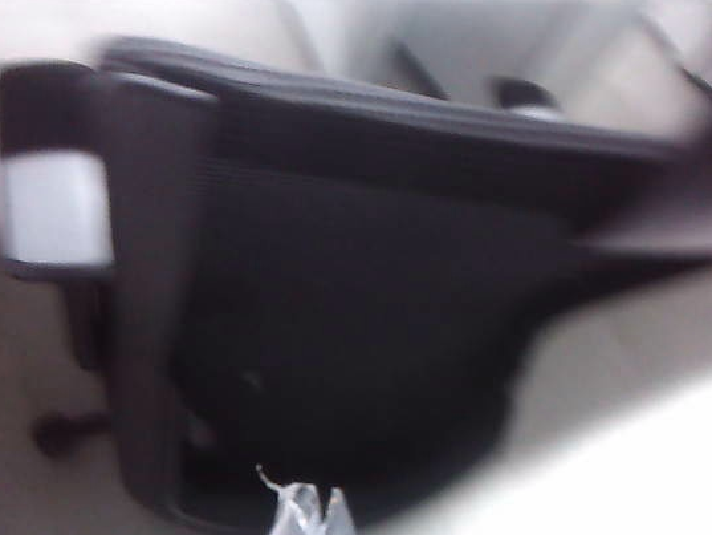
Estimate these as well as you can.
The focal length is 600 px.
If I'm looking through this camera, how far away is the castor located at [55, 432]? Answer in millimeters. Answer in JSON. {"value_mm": 1027}
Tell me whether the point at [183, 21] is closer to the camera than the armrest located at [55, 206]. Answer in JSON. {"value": false}
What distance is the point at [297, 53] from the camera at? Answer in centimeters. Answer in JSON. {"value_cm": 160}
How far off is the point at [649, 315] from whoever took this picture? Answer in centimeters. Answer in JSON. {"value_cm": 169}
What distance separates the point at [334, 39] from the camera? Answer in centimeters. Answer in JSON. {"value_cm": 155}
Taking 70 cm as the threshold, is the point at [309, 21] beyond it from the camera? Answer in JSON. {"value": true}
